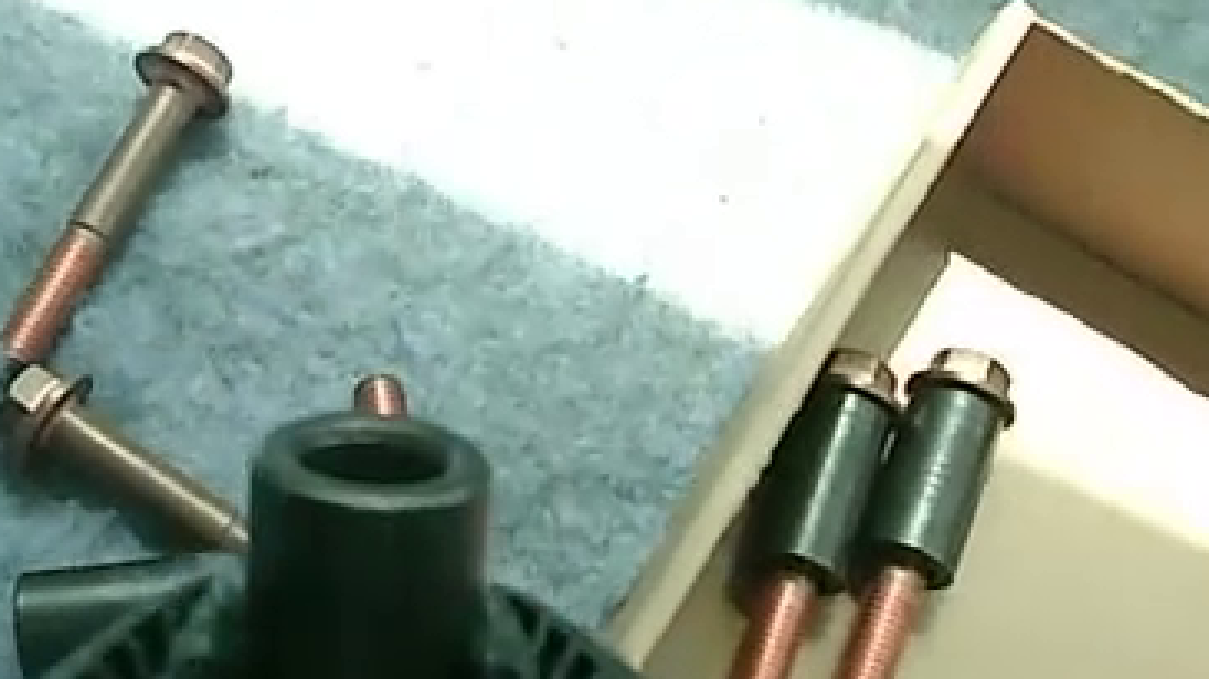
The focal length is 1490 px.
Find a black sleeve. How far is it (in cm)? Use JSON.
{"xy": [369, 508], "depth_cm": 10.8}
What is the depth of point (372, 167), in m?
0.305
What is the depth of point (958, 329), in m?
0.303
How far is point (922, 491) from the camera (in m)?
0.269
